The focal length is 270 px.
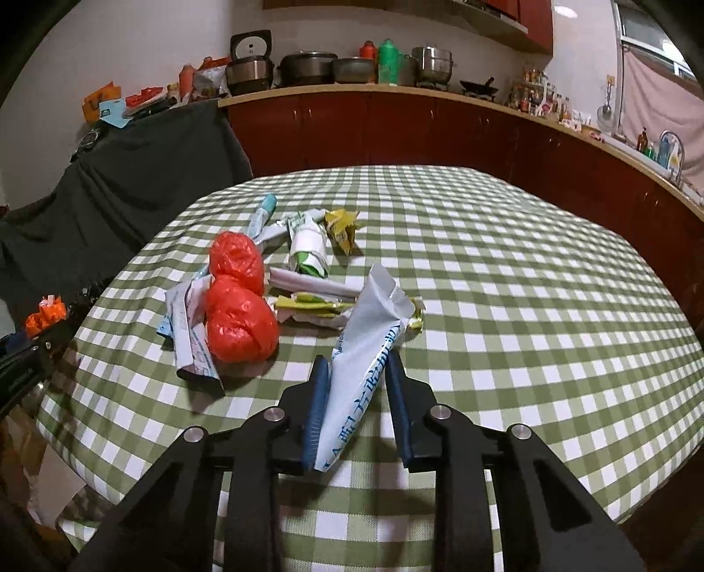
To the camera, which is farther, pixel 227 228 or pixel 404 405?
pixel 227 228

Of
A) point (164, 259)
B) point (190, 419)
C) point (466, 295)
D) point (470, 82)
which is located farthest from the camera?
point (470, 82)

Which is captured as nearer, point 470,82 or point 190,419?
point 190,419

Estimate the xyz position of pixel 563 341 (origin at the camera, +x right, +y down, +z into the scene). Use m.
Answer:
(0.165, 0.036, 0.166)

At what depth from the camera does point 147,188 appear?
98.0 cm

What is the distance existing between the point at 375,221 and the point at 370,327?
191 millimetres

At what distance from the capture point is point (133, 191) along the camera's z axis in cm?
94.9

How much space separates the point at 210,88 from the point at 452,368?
1540 millimetres

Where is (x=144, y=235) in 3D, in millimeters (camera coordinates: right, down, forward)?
(-1117, -319, 1079)

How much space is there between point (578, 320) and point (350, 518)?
0.768 ft

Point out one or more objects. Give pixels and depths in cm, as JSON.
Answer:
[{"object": "yellow wrapper", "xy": [341, 222], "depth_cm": 24.4}, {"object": "tube", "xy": [264, 211], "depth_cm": 28.1}, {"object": "checked tablecloth", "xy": [506, 282], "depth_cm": 21.7}]

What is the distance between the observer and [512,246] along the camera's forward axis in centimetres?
26.4

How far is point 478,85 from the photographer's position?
1304 millimetres

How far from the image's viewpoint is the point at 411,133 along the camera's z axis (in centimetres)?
125.0

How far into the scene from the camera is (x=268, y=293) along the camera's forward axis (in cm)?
20.4

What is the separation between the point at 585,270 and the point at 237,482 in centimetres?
36.4

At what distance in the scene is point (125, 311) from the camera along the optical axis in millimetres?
184

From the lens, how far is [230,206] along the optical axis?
32.8cm
